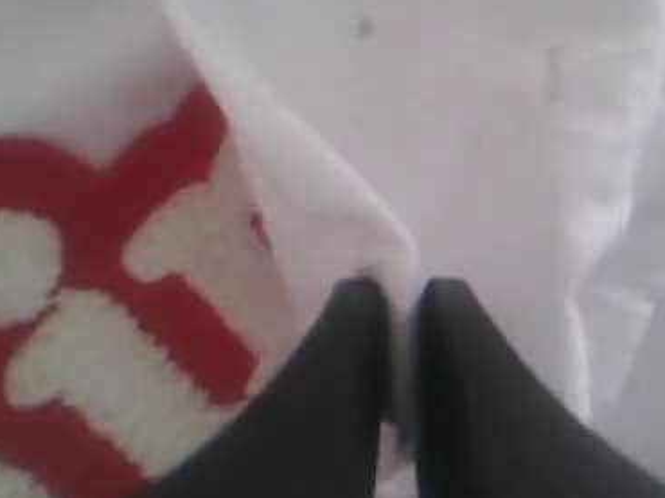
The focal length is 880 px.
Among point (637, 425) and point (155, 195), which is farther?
point (637, 425)

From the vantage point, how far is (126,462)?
0.15 metres

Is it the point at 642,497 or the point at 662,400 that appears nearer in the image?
the point at 642,497

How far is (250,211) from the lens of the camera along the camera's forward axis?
16.0cm

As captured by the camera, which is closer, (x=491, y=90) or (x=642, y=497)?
(x=642, y=497)

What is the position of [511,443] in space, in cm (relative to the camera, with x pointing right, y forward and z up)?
(1.5, 7.5, -1.6)

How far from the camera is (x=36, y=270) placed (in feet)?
0.47

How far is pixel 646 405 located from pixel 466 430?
14.0cm

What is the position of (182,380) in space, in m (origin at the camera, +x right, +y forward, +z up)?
(-0.024, 0.151, -0.021)

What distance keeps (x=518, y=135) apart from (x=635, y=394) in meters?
0.07

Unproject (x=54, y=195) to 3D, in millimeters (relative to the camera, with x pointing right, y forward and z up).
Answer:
(-43, 145, 9)

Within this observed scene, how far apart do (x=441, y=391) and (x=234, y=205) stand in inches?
3.08

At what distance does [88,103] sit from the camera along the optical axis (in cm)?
14.8

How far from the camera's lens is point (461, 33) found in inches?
7.26

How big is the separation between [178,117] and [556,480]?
0.11 m

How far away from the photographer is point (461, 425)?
0.260 feet

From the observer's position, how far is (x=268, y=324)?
159 mm

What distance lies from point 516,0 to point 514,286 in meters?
0.07

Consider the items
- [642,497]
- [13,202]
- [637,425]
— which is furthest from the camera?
[637,425]

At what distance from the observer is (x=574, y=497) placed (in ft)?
0.21

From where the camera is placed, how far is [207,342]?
0.15 m

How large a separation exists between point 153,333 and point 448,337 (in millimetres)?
69

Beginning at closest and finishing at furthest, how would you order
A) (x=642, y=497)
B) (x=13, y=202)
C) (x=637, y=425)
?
1. (x=642, y=497)
2. (x=13, y=202)
3. (x=637, y=425)
